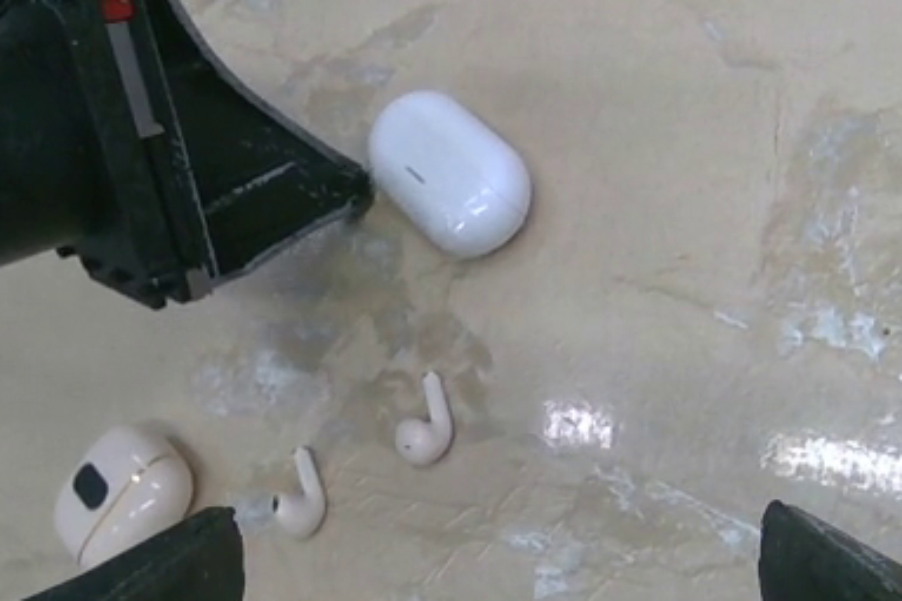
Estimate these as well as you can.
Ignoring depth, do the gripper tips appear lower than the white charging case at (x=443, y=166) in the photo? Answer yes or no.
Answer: Yes.
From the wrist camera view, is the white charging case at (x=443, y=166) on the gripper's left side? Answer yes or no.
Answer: Yes.
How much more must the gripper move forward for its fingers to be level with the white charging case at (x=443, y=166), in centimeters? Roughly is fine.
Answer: About 17 centimeters.
